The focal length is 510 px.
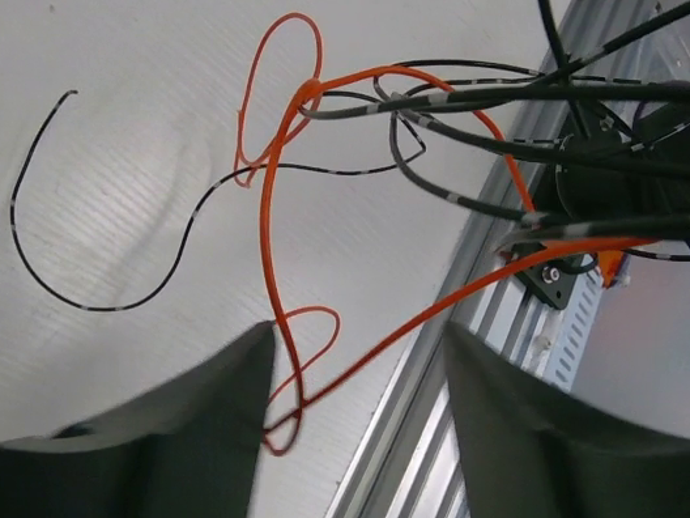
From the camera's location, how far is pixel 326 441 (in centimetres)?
29.1

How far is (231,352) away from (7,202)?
0.165 metres

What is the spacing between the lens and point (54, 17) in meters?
0.242

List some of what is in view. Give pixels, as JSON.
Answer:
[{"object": "orange cable", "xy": [265, 216]}, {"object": "single black cable", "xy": [15, 234]}]

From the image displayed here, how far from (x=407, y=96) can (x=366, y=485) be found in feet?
0.819

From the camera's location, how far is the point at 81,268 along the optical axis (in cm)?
23.3

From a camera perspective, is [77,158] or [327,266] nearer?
[77,158]

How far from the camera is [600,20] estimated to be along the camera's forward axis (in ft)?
1.646

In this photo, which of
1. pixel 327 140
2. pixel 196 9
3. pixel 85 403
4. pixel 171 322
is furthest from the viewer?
pixel 327 140

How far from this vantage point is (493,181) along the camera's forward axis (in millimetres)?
388

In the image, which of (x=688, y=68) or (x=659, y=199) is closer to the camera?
(x=659, y=199)

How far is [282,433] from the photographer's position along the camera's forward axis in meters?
0.277

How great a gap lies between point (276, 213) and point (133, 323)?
0.093 m

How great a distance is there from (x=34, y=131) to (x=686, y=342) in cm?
59.9

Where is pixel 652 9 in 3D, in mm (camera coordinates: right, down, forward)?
(341, -277, 568)

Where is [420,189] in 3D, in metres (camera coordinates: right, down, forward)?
(0.048, -0.046, 0.344)

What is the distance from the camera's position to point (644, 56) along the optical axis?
0.543 meters

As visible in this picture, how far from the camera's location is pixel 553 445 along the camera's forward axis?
0.211 feet
